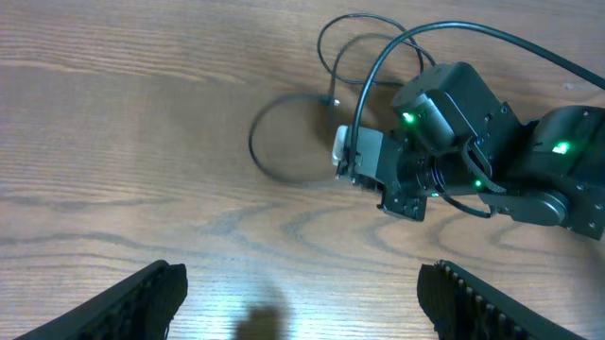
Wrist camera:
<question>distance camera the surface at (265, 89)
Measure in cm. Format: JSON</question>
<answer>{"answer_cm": 46.8}</answer>
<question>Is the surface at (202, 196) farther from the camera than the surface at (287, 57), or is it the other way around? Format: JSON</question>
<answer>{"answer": "surface at (287, 57)"}</answer>
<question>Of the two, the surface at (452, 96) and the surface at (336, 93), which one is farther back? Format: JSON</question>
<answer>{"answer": "surface at (336, 93)"}</answer>
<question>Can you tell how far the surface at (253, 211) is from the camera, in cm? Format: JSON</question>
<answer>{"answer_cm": 42.4}</answer>
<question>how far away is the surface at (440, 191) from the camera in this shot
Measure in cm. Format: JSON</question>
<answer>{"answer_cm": 30.0}</answer>
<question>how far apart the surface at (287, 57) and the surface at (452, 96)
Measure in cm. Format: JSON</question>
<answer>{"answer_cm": 32.0}</answer>
